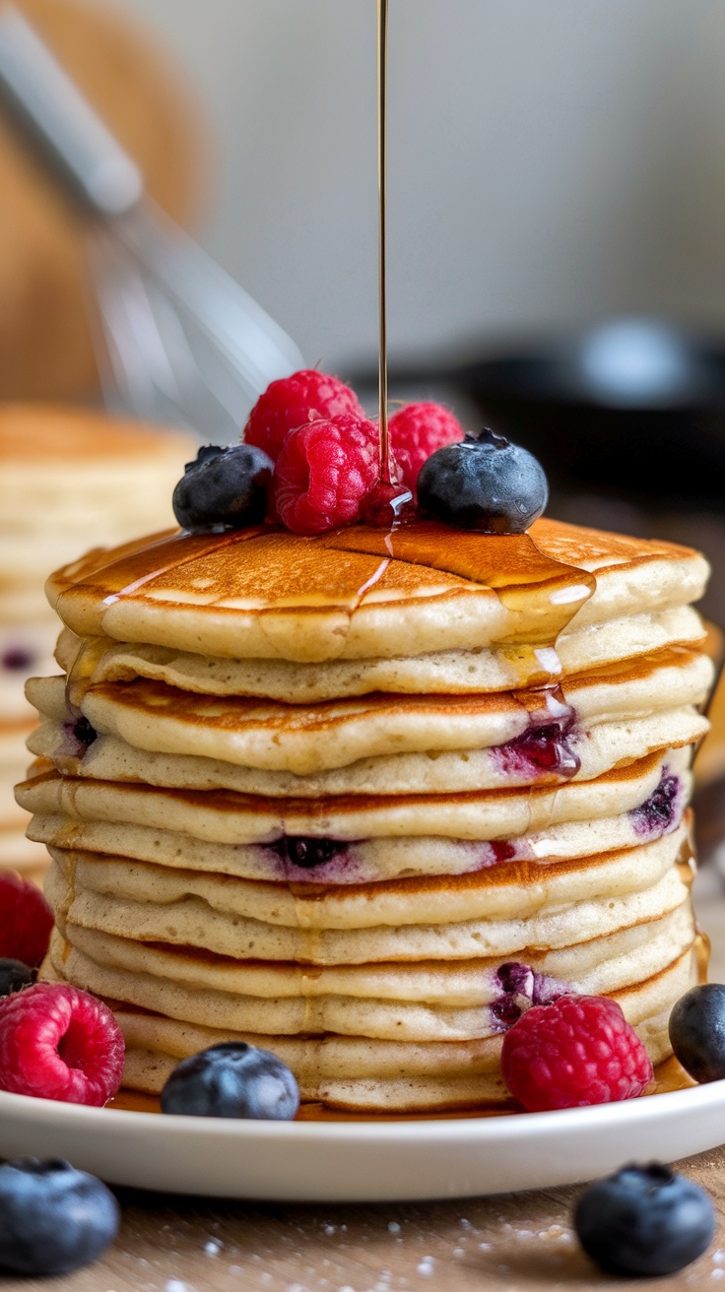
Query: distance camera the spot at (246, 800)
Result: 31.1 cm
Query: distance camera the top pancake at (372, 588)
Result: 30.9 cm
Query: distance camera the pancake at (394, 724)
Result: 30.3 cm
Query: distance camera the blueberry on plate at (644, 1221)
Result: 26.8 cm
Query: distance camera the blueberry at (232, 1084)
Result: 29.4 cm
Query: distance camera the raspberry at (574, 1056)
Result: 29.9 cm
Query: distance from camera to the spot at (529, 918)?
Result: 31.5 cm
